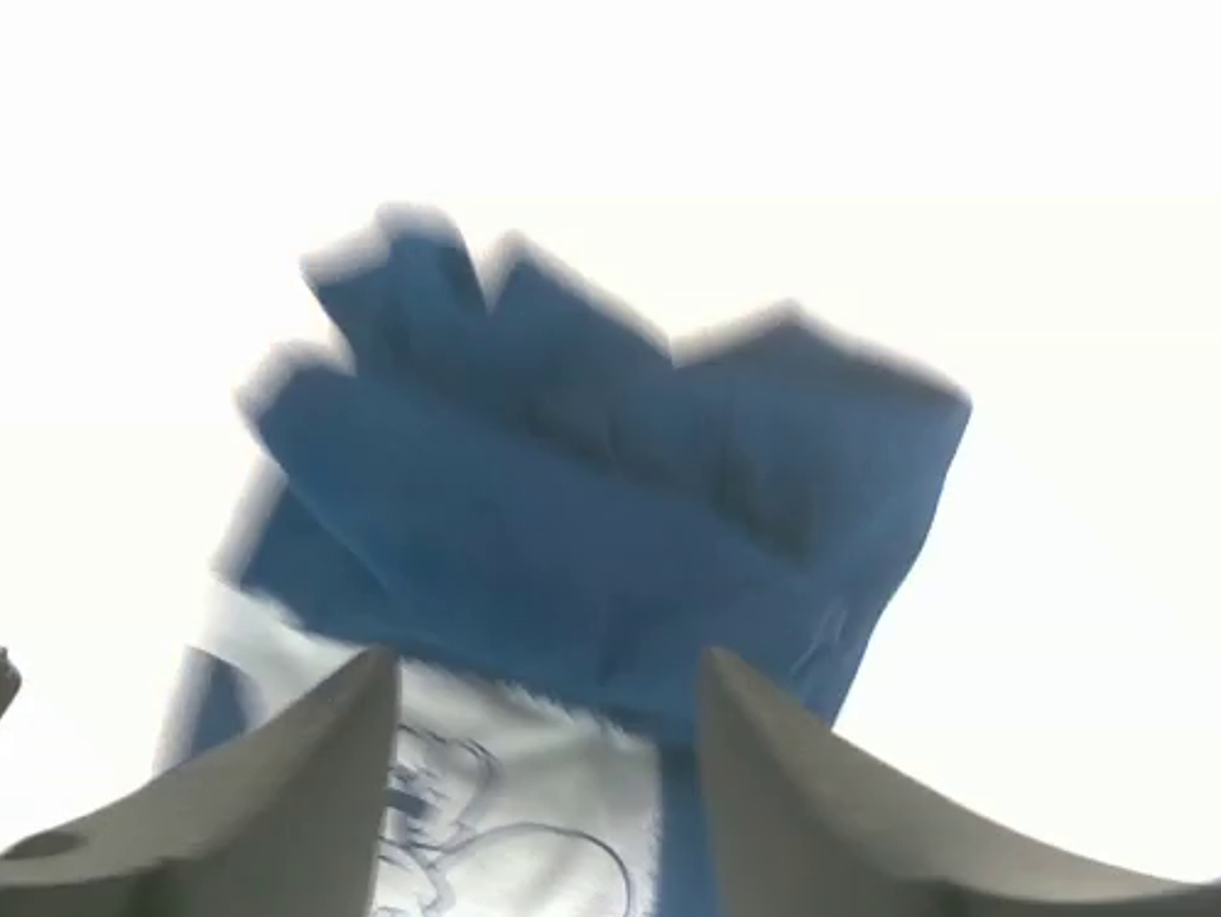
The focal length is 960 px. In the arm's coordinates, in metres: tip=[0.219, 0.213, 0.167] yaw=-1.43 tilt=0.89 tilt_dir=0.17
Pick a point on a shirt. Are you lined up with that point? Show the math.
Shirt: at (592, 516)
Going straight down, the gripper lands at: (571, 617)
Offset right in the image ≈ 0.005 m
Offset up in the image ≈ 0.027 m
Image right, in the arm's axes = (cos(yaw), sin(yaw)) = (cos(-1.43), sin(-1.43)) = (0.140, -0.990)
Image up, in the arm's axes = (-sin(yaw), cos(yaw)) = (0.990, 0.140)
Move = offset right · image right + offset up · image up = 0.005 · (0.140, -0.990) + 0.027 · (0.990, 0.140) = (0.027, -0.001) m
Goal = tip + move = (0.219, 0.213) + (0.027, -0.001) = (0.246, 0.212) m
Distance to move = √(0.027² + (-0.001)²) = 0.027 m
Lined up (within 0.02 m)? 0.027 ≥ 0.02, so no
